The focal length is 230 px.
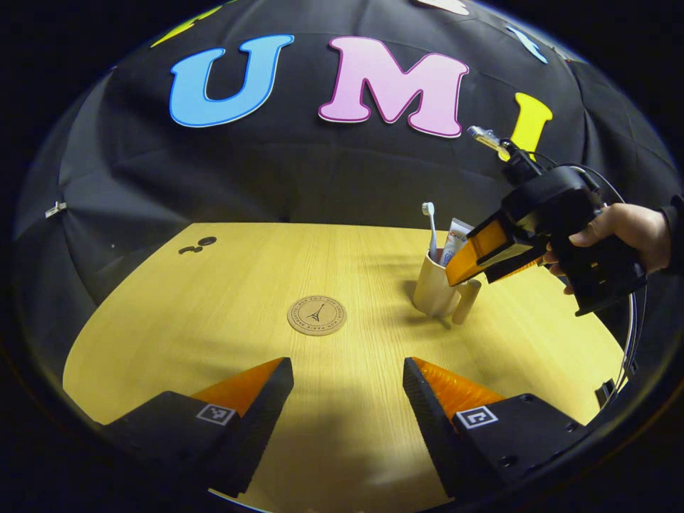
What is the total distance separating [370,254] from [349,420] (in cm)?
38.9

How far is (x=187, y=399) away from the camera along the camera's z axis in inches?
2.61

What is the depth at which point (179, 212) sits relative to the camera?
552mm

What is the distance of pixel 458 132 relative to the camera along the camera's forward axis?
445 mm

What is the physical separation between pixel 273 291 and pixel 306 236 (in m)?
0.229

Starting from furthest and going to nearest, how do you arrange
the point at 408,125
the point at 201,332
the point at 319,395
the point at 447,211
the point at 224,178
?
1. the point at 447,211
2. the point at 224,178
3. the point at 408,125
4. the point at 201,332
5. the point at 319,395

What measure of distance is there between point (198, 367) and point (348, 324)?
0.229 m

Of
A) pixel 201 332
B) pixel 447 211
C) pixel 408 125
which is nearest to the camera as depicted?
pixel 201 332

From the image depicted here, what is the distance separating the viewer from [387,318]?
13.19 inches

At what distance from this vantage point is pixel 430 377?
0.361ft

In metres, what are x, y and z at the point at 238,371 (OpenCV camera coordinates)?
(-0.133, 0.162, 0.231)

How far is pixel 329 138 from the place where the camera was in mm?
466

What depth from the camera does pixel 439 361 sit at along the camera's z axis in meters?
0.258

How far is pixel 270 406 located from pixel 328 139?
54.9cm

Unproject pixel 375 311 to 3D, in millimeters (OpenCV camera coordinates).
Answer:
(53, 98, 350)

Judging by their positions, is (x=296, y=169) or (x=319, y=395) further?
(x=296, y=169)

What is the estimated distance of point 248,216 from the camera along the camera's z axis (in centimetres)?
60.5

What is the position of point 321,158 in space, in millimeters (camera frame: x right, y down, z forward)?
(-51, -268, 503)

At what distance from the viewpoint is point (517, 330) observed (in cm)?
30.0

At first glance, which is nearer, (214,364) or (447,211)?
(214,364)

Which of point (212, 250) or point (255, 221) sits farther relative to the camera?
point (255, 221)

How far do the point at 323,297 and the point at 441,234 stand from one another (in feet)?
1.414

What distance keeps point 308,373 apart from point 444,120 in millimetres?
644
